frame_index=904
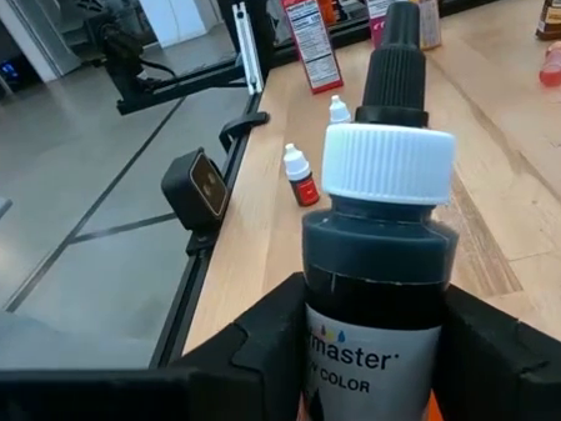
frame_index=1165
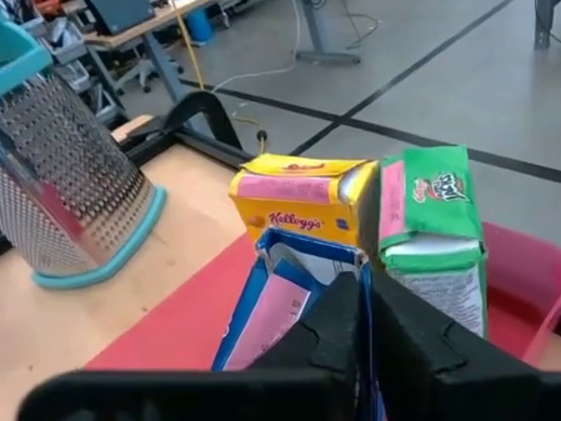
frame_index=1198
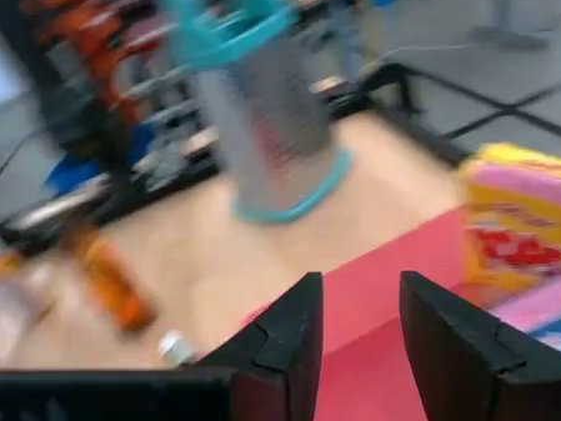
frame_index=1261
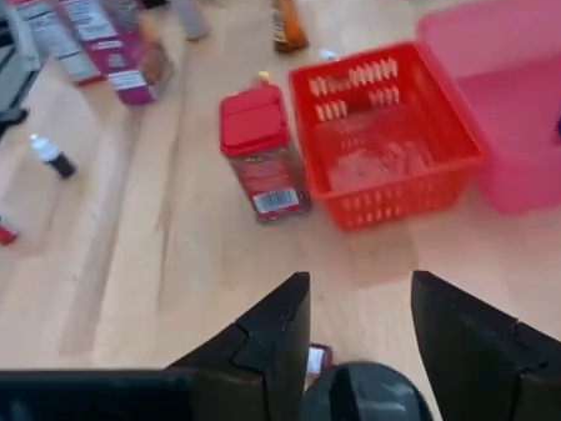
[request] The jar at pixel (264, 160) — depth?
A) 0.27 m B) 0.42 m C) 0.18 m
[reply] A)
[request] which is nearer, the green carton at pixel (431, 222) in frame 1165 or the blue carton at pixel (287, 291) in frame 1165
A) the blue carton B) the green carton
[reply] A)
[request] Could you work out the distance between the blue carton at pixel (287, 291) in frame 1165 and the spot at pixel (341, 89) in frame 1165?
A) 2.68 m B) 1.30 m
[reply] A)
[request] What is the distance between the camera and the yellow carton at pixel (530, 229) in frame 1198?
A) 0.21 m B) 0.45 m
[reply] A)
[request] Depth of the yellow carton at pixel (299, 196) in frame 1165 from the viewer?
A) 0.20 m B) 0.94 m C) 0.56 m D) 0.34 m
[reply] A)
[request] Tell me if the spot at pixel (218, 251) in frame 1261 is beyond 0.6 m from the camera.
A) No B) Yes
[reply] A)
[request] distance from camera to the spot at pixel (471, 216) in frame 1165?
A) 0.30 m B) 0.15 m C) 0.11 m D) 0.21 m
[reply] B)
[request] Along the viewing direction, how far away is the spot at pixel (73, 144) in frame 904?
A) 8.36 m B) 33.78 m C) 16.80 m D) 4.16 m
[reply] D)
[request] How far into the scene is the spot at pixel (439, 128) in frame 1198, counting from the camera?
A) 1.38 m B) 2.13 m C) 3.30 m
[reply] B)
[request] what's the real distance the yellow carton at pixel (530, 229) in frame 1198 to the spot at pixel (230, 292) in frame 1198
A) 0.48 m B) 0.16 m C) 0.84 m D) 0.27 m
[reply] D)
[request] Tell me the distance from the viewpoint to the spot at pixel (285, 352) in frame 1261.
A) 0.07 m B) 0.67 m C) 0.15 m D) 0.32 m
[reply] A)
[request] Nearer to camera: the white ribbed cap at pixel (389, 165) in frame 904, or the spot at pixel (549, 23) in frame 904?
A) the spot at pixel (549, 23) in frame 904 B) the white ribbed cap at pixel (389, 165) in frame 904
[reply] B)
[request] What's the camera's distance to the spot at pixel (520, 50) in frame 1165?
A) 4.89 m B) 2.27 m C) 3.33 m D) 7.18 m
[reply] B)
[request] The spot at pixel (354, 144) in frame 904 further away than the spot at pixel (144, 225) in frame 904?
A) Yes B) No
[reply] B)
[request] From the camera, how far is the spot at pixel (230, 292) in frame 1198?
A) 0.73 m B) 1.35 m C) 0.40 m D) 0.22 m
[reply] C)
